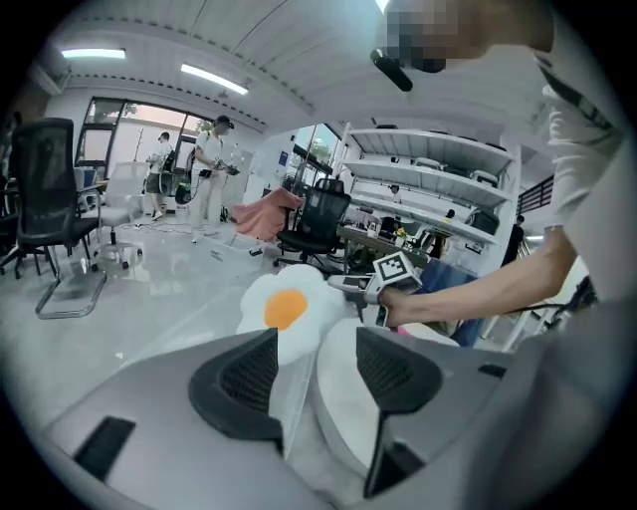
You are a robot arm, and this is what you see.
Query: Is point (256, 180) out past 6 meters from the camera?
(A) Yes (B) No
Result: B
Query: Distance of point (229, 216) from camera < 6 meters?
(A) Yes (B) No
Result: A
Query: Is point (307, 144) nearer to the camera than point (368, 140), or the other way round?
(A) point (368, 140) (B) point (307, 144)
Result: A
